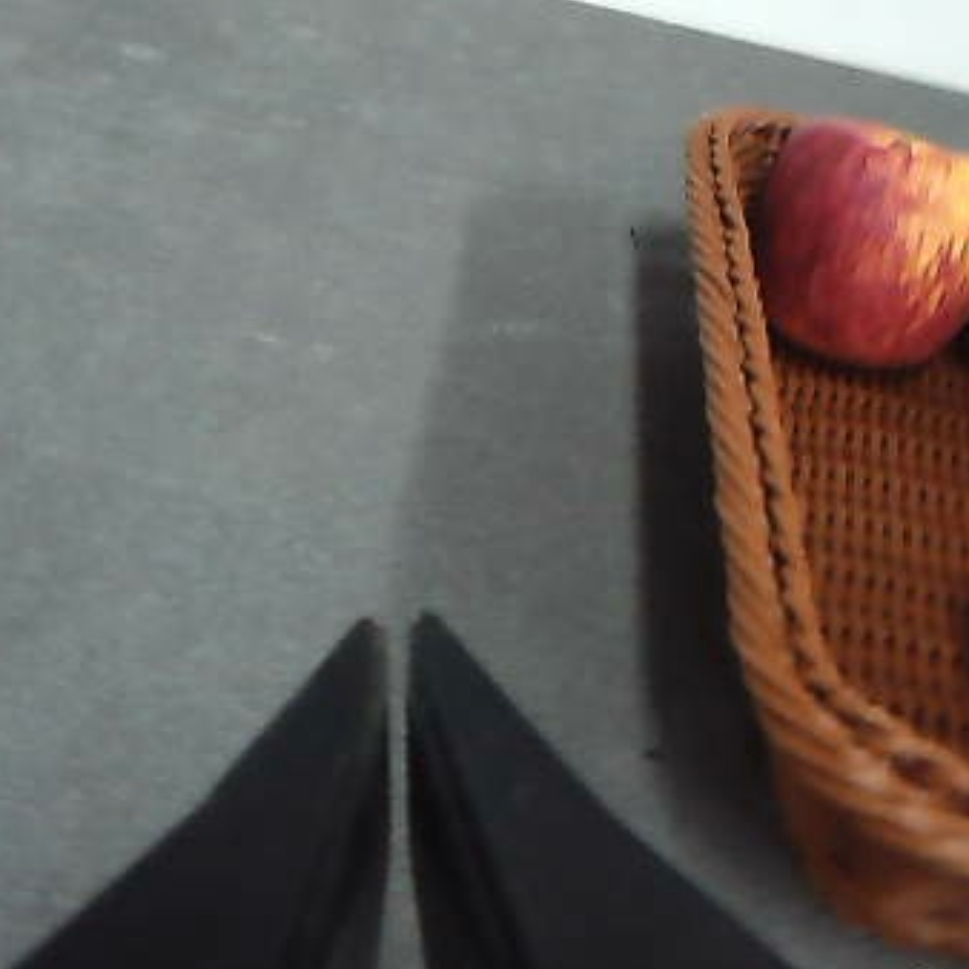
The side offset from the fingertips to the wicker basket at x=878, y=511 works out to 125 mm to the right.
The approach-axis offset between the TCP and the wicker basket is 201 mm.
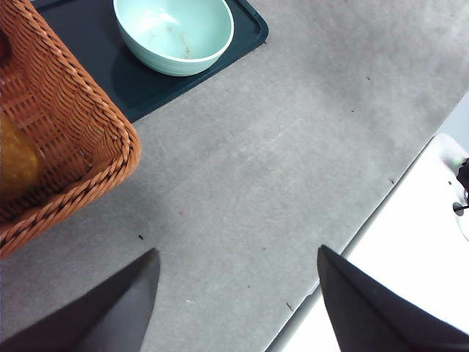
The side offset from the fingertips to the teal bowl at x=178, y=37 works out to 74 mm to the left.
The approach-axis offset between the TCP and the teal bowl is 321 mm.
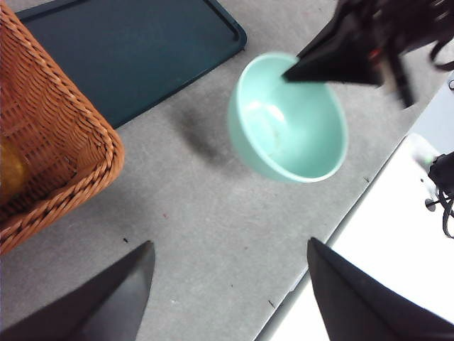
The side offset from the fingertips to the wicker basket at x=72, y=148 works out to 146 mm to the left.
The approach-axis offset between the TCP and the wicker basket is 177 mm.
